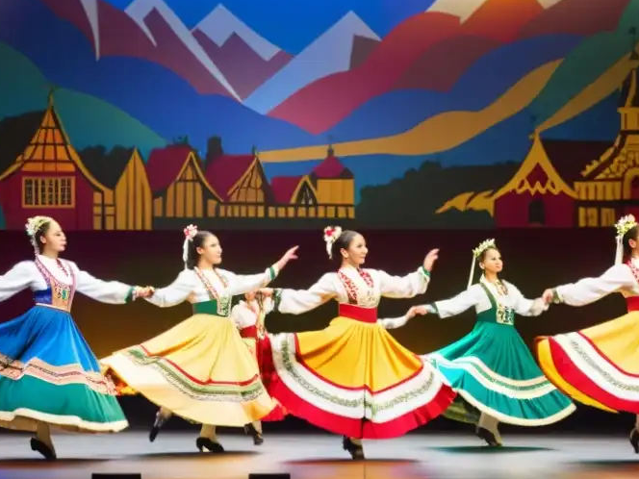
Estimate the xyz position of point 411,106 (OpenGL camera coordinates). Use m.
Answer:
(0.61, 0.89, -9.14)

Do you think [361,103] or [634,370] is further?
[361,103]

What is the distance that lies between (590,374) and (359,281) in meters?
1.29

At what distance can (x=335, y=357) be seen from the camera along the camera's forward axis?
279 inches

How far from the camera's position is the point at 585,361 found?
7.07m

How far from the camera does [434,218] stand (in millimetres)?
9132

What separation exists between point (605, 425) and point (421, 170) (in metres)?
2.23

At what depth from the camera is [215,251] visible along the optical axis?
7.76 metres

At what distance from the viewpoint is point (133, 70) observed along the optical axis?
29.8ft

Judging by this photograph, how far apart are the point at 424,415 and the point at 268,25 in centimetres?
323

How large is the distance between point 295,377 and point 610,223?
314 centimetres

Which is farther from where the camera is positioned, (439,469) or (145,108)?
(145,108)

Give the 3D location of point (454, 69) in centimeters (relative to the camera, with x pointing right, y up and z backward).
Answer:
(91, 114, -918)

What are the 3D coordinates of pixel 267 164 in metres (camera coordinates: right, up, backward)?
(-0.35, 0.49, -9.10)

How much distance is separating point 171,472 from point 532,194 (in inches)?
146

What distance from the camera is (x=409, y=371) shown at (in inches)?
282

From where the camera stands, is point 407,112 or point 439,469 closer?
point 439,469

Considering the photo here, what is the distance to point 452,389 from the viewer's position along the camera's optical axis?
7328 millimetres

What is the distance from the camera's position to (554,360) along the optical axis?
280 inches

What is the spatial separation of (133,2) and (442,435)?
3.52m

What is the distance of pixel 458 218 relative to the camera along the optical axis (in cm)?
915
